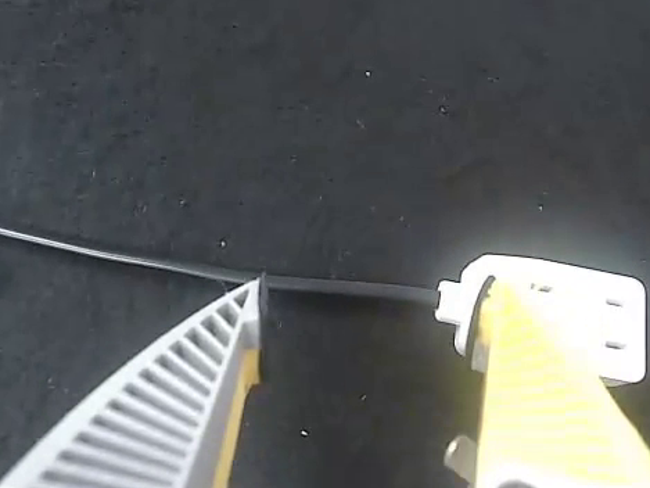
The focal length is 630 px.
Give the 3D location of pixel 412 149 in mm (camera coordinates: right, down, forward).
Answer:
(29, -32, 210)

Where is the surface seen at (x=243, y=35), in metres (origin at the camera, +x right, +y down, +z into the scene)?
(-0.028, -0.072, 0.213)

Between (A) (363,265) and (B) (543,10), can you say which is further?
(B) (543,10)

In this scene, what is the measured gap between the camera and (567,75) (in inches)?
9.21

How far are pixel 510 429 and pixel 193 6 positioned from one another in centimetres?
18.2

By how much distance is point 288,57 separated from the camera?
0.701 ft

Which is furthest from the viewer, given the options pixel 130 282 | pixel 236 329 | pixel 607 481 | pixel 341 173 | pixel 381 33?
pixel 381 33

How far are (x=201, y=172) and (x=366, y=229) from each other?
5.4 cm

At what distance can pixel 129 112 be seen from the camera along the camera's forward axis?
195mm

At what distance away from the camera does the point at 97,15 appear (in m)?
0.20

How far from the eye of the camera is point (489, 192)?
0.690 feet

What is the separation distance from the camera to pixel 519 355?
0.10 meters

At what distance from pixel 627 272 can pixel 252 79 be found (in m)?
0.14

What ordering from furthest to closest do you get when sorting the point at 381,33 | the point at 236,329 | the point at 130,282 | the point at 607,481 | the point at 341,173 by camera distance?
the point at 381,33 > the point at 341,173 > the point at 130,282 > the point at 236,329 > the point at 607,481

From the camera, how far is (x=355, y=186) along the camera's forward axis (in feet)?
0.66

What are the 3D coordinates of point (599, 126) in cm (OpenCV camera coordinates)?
(10.0, -4.3, 22.8)

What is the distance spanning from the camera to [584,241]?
8.27 inches

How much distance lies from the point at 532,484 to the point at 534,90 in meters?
0.18

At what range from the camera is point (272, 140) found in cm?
20.1

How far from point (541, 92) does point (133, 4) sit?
0.15 meters

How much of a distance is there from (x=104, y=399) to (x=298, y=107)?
5.34 inches

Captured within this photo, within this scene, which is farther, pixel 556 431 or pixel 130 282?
pixel 130 282

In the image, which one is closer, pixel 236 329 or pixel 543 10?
pixel 236 329
